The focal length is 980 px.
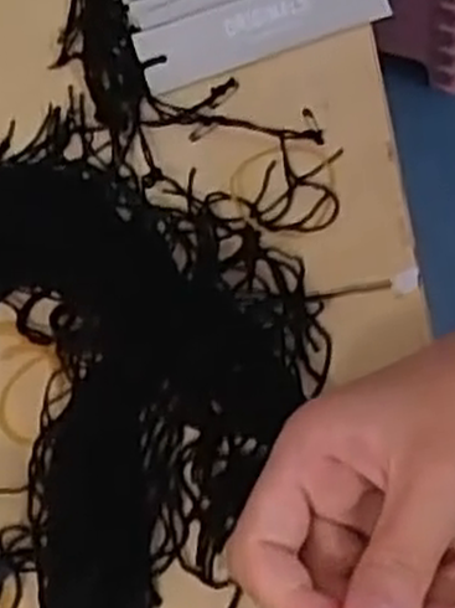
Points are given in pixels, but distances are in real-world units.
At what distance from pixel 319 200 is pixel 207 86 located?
0.087 meters

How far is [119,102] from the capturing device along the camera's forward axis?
0.465m

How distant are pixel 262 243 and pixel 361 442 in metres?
0.136

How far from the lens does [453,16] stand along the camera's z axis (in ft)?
3.911

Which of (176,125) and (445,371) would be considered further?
(176,125)

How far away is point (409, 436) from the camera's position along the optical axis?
288 millimetres

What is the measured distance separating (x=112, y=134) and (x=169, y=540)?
0.190m

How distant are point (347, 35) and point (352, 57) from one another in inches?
0.54

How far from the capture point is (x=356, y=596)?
27.4 centimetres

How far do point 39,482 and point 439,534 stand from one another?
15.7cm

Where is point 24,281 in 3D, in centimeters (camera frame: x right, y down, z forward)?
(-8.4, -1.1, 41.8)

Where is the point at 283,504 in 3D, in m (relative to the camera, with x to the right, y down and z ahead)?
(0.016, 0.056, 0.291)

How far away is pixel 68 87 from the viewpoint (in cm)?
47.5

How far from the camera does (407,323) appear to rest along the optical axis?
39.0 centimetres

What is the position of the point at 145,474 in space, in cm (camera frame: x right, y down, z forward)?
(-2.9, 6.1, 37.3)

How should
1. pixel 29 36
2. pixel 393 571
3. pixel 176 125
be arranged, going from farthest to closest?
pixel 29 36 > pixel 176 125 > pixel 393 571

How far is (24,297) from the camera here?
0.416 meters

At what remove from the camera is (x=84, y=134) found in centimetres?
45.6

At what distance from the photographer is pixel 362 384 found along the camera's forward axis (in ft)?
1.007

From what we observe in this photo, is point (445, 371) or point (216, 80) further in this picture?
point (216, 80)

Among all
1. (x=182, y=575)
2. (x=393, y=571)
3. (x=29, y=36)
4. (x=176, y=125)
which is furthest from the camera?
(x=29, y=36)

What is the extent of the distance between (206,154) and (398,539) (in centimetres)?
21.9

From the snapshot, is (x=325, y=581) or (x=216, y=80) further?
(x=216, y=80)
